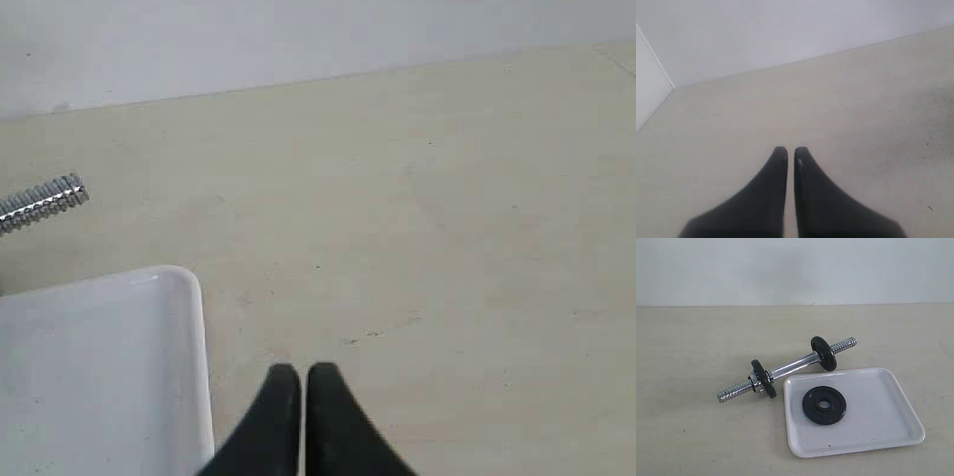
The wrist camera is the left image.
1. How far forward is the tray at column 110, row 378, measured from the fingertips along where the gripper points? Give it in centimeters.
19.5 cm.
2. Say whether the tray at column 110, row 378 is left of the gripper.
Yes.
